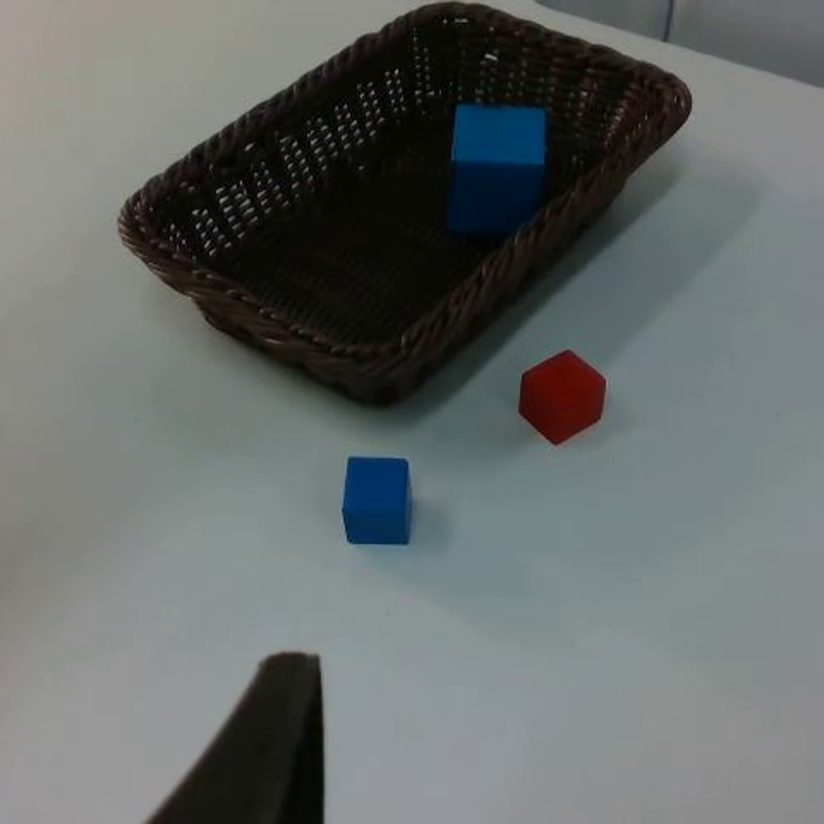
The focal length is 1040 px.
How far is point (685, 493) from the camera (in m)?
0.49
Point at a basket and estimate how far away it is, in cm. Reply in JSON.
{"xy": [268, 325], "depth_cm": 49.4}
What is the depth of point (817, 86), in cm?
74.0
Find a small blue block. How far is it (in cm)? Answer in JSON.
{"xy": [376, 498], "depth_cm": 45.8}
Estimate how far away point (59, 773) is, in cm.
41.5
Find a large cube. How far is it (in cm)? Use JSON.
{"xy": [496, 163], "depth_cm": 56.0}
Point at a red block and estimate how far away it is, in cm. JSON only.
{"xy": [560, 395], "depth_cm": 49.7}
